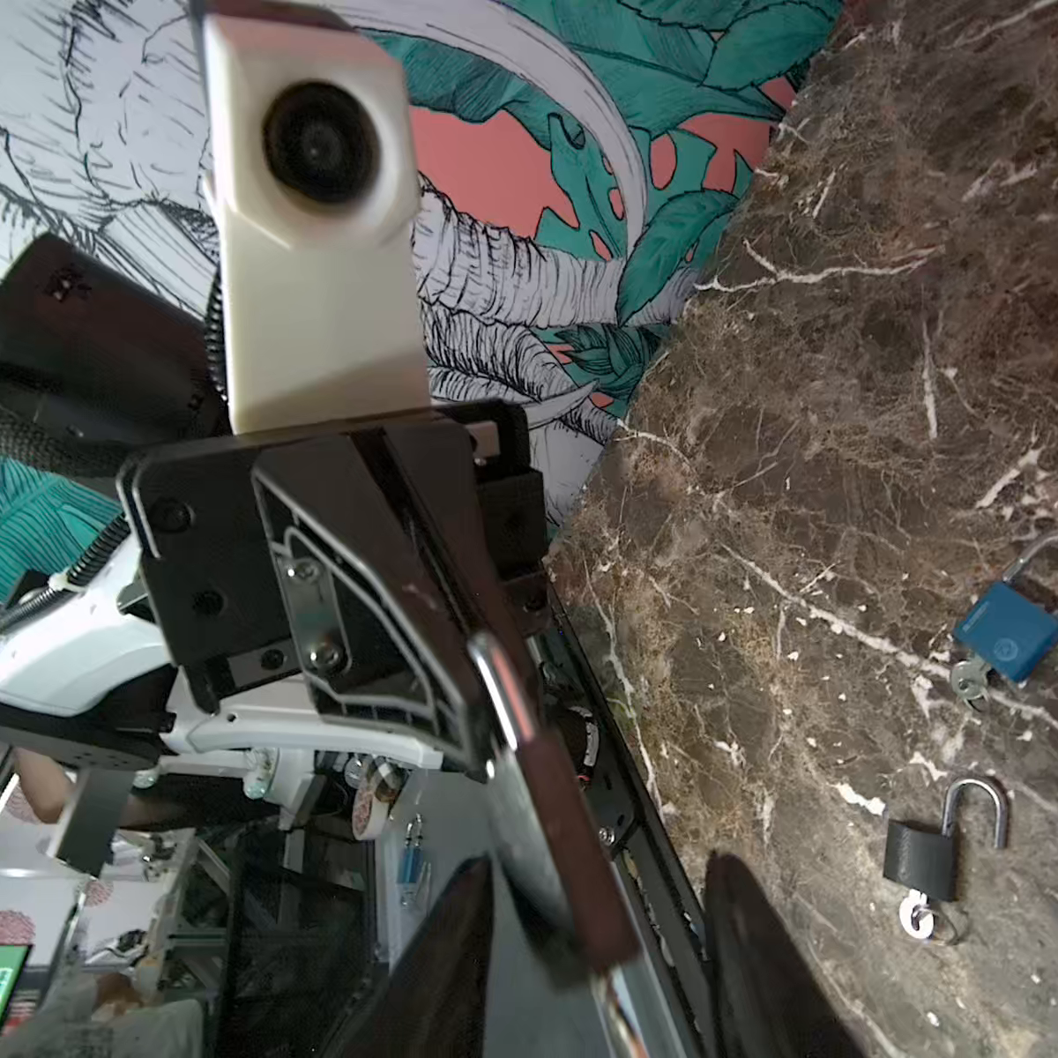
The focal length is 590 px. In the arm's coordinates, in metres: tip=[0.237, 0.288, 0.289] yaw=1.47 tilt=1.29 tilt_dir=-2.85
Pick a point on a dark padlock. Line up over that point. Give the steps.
Dark padlock: at (920, 857)
Spot straight below the gripper: (586, 888)
Gap right in the picture: about -0.070 m (measured in the arm's xy plane; from this camera angle, the point appears right of the landing spot)
Gap up in the picture: about 0.041 m
Picture right, in the arm's axes = (cos(yaw), sin(yaw)) = (cos(1.47), sin(1.47)) = (0.101, 0.995)
Picture up, in the arm's axes = (-sin(yaw), cos(yaw)) = (-0.995, 0.101)
Move = gap right * picture right + gap up * picture up = -0.070 * (0.101, 0.995) + 0.041 * (-0.995, 0.101) = (-0.048, -0.066) m
New position = tip + move = (0.237, 0.288) + (-0.048, -0.066) = (0.189, 0.222) m
Length of the move = sqrt((-0.048)^2 + (-0.066)^2) = 0.082 m
Already lined up (within 0.02 m)? 0.082 >= 0.02, so no
